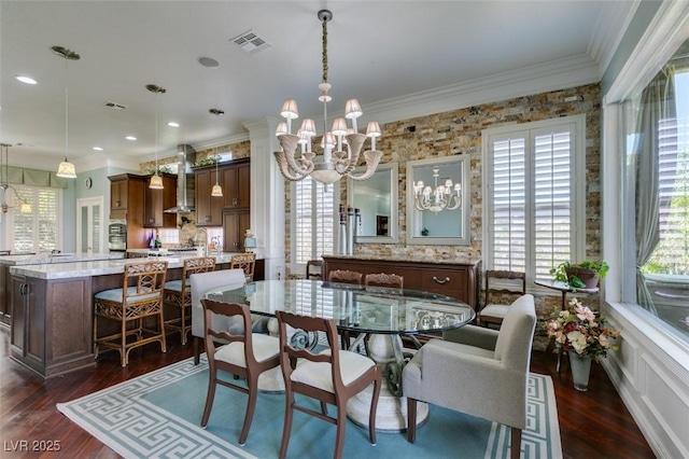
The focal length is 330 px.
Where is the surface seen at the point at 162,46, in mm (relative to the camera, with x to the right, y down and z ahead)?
(-1811, -1811, 3270)

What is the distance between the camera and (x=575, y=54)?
11.0ft

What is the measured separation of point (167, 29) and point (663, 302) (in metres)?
4.55

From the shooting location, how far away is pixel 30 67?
3.67m

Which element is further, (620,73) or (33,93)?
(33,93)

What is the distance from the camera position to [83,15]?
110 inches

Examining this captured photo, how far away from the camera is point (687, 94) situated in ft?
6.63

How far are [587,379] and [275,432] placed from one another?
2.55 meters

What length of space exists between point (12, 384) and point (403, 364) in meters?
3.34

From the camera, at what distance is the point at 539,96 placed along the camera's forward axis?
371cm

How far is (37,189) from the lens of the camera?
830cm

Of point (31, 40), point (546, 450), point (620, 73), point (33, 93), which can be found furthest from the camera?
point (33, 93)

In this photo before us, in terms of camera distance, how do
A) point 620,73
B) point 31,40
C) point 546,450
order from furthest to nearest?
point 31,40 → point 620,73 → point 546,450

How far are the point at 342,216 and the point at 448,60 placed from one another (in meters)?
2.38

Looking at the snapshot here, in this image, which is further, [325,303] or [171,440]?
[325,303]

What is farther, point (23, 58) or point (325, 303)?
point (23, 58)

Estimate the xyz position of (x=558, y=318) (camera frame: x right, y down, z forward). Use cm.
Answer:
(197, 82, 304)

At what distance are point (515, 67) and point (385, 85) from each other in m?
1.45

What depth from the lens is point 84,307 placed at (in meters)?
3.24

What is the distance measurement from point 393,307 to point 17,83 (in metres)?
5.22

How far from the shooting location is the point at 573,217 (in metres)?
3.49

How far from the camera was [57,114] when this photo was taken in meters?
5.20

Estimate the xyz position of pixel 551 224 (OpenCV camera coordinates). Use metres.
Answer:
(2.26, -0.05, 3.60)
